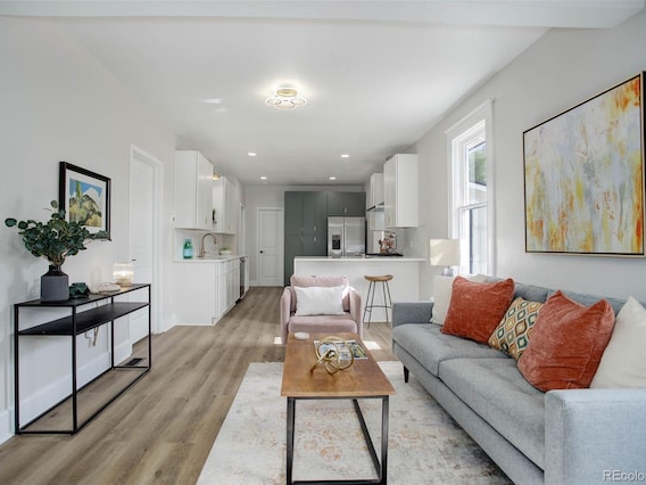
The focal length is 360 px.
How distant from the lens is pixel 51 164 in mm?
2424

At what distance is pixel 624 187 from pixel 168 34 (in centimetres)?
299

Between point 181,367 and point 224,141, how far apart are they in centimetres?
325

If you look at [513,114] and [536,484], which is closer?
[536,484]

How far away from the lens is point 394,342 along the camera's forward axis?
9.96ft

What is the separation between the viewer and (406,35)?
2.57 metres

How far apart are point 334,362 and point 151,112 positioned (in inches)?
139

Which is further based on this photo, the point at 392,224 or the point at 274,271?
the point at 274,271

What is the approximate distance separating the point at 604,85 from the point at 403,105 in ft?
6.53

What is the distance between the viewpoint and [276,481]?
1674mm

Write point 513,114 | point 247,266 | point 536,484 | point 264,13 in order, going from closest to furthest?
point 536,484
point 264,13
point 513,114
point 247,266

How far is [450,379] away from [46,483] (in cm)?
207

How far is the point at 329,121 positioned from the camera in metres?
4.34

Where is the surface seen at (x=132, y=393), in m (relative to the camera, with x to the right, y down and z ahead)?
(-1.44, 1.13, 2.65)

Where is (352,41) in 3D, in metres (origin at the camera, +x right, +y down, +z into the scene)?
(0.21, -1.47, 2.62)

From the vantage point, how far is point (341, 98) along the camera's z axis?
144 inches

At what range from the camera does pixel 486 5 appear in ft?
6.59

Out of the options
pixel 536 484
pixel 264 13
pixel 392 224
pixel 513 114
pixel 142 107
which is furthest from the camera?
pixel 392 224

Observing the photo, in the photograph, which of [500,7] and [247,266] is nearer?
[500,7]

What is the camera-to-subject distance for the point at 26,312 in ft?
7.17

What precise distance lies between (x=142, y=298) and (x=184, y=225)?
1.21 metres

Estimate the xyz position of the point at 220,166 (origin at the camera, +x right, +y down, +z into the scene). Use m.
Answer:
(-2.00, -1.47, 6.87)

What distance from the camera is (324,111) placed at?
13.1 ft
